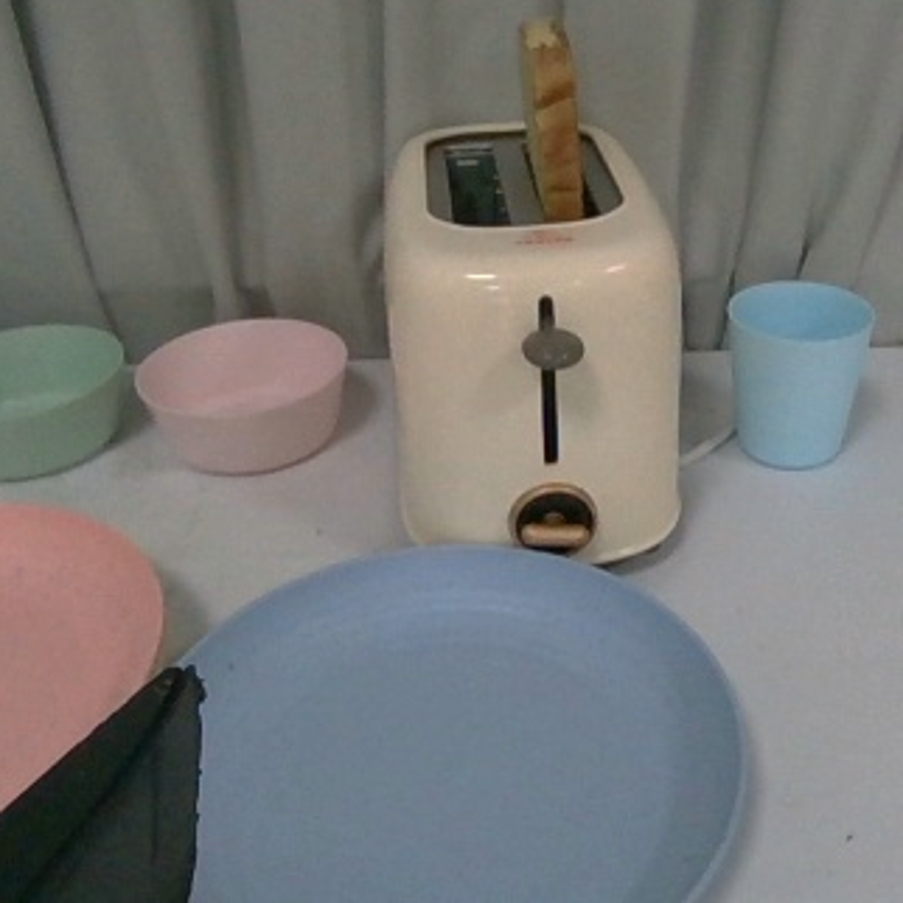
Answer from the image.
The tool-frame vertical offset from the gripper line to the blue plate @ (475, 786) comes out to 25.9cm down.
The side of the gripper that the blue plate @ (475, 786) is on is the left.
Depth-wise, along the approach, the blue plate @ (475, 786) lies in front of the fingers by 21.9cm.
